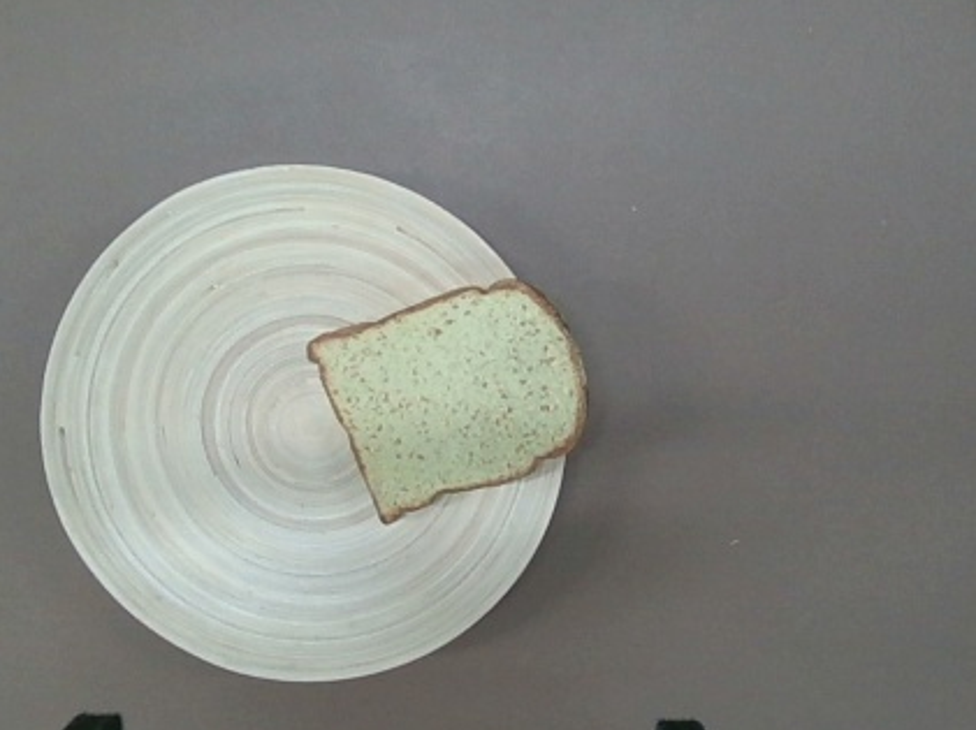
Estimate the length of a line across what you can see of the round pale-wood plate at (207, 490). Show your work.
Physical size ≈ 29.6 cm
Edges: (223, 177), (361, 673)
Apparent size = √((361 - 223)² + (673 - 177)²) = 515 px
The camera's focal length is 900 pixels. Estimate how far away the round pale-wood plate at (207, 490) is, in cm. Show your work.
Distance from the camera = focal length · physical size / apparent size = 900 · 29.6 / 515 = 51.7 cm
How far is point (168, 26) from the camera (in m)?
0.509
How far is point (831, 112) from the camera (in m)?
0.510
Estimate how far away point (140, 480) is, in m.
0.528
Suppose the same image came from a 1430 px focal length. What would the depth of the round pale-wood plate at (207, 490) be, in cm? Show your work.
Distance from the camera = focal length · physical size / apparent size = 1430 · 29.6 / 515 = 82.2 cm
